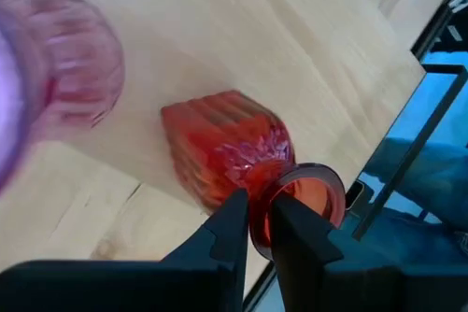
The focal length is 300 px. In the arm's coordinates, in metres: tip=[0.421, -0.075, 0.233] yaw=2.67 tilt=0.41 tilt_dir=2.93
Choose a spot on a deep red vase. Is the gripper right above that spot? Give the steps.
Deep red vase: pixel (230, 148)
Going straight down, the gripper lands at: (185, 142)
Error right in the picture ≈ -0.002 m
Error up in the picture ≈ 0.015 m
Picture right, in the arm's axes = (cos(yaw), sin(yaw)) = (cos(2.67), sin(2.67)) = (-0.891, 0.454)
Picture up, in the arm's axes = (-sin(yaw), cos(yaw)) = (-0.454, -0.891)
Move = error right × picture right + error up × picture up = -0.002 × (-0.891, 0.454) + 0.015 × (-0.454, -0.891) = (-0.005, -0.014) m
Goal = tip + move = (0.421, -0.075) + (-0.005, -0.014) = (0.416, -0.089) m
Distance to move = √((-0.005)² + (-0.014)²) = 0.015 m
Lined up (within 0.02 m)? 0.015 < 0.02, so yes
